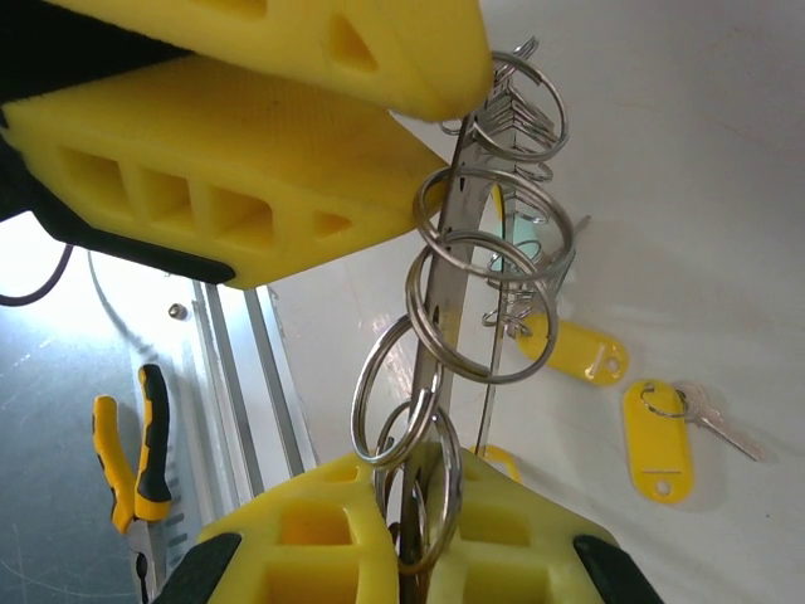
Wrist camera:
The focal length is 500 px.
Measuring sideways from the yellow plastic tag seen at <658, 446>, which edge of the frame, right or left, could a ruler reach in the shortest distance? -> right
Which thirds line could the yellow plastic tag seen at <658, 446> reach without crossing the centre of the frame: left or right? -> right
